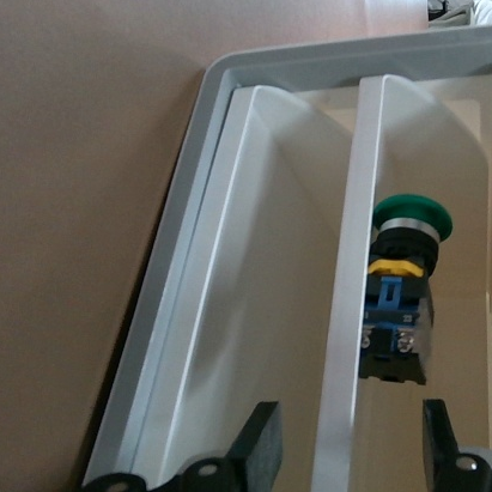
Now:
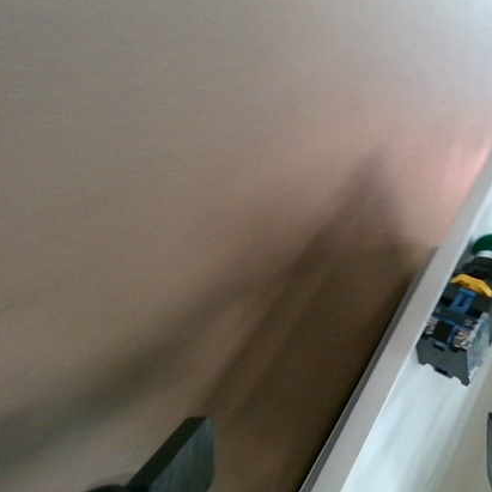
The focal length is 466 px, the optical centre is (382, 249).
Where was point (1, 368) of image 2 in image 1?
out of view
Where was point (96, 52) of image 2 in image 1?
out of view
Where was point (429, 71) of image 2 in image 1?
out of view
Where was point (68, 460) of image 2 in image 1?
out of view
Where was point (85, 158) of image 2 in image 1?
out of view
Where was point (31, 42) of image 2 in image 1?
out of view
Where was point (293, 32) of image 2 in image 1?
out of view
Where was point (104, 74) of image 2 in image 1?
out of view
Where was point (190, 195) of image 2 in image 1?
out of view
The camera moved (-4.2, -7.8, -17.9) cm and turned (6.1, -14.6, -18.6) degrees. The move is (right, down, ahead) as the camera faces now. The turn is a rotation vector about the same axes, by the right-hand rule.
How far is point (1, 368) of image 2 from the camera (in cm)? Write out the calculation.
Match in image 1: out of view, so can't triangulate
Estimated depth ≈ 14.4 cm
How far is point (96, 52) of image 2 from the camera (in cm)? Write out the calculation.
Match in image 1: out of view, so can't triangulate
Estimated depth ≈ 14.2 cm
